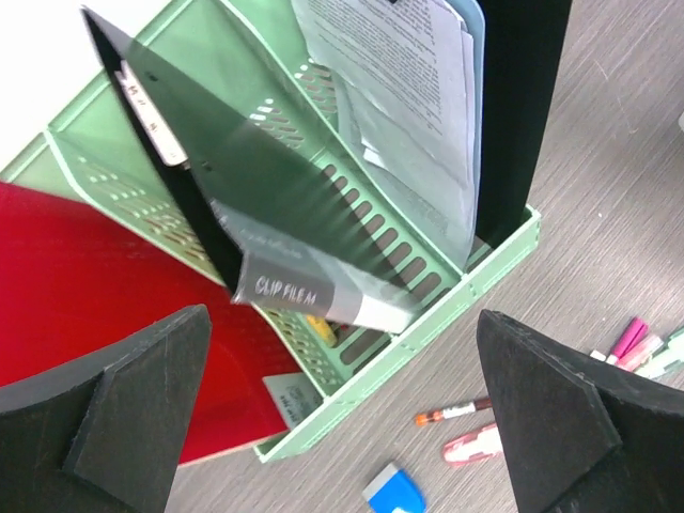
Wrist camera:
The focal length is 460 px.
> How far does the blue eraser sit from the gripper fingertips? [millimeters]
Around 346 millimeters.
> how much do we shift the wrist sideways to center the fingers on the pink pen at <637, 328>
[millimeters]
Right 261 millimeters.
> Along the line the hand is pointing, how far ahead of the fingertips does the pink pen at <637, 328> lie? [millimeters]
Around 132 millimeters.
